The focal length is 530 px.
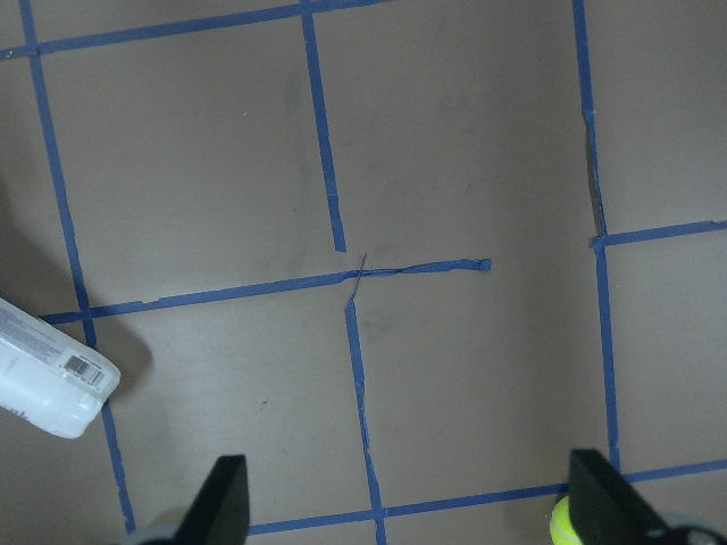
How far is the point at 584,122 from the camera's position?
47.5 centimetres

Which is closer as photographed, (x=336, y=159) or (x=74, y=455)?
(x=336, y=159)

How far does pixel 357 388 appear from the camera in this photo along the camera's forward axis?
0.501m

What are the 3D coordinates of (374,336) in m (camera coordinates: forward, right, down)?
(0.496, 0.009, 0.058)

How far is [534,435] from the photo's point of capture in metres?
0.509

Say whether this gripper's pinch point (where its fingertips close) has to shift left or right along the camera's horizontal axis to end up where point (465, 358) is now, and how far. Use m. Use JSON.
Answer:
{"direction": "right", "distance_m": 0.083}

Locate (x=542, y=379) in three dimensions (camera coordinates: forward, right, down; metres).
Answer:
(0.503, 0.169, 0.100)

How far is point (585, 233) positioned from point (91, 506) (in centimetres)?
54.2

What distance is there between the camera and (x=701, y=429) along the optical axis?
51.1 cm

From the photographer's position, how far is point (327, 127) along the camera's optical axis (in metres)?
0.473

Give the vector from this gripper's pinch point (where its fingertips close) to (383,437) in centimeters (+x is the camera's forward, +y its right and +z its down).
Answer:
(34.7, 0.6, 9.9)

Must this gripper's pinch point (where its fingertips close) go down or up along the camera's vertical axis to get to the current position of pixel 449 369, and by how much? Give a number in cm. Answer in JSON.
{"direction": "down", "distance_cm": 3.2}

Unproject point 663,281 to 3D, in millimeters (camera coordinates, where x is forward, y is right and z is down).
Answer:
(493, 280, 6)

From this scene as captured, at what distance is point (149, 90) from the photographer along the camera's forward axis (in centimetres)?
46.8

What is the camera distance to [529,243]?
487 millimetres

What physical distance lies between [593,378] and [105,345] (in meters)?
0.464

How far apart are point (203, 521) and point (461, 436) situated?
1.406 ft

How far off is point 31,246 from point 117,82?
171 millimetres

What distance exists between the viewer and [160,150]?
474 millimetres

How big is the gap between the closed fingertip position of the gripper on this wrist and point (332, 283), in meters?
0.335

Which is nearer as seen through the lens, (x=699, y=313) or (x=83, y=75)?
(x=83, y=75)

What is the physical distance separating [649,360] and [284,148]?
0.396 meters

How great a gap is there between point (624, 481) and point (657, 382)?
44.2 cm

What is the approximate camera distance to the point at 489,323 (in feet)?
1.626
